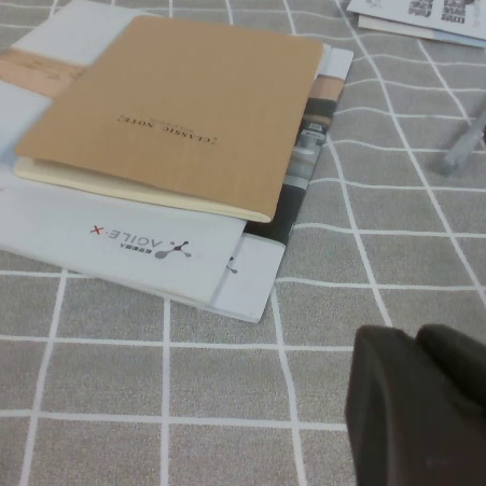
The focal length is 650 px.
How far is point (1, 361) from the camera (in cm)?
26.4
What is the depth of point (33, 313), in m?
0.284
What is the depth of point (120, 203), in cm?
33.6
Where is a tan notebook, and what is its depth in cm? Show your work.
Pixel: (172, 114)
Edge pixels: (80, 77), (295, 132)
Span in pixels = sqrt((295 - 80)^2 + (132 - 77)^2) = 222 px
Real span ≈ 14.1 cm
Depth = focal length * real span / span in pixels = 650 * 14.1 / 222 = 41.3 cm
